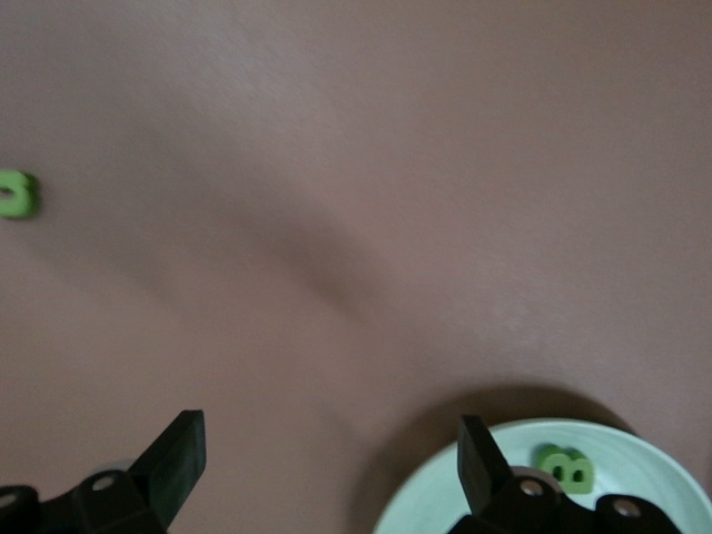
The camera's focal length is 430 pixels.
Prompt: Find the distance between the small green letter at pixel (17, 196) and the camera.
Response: 22.6cm.

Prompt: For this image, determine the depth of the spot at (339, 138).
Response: 22.7cm.

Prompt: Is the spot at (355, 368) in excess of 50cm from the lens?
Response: No.

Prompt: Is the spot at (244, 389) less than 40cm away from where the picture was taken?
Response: Yes.

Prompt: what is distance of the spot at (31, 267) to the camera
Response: 23.7cm.

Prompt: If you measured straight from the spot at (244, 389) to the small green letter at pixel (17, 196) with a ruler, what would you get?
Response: 15.9cm.

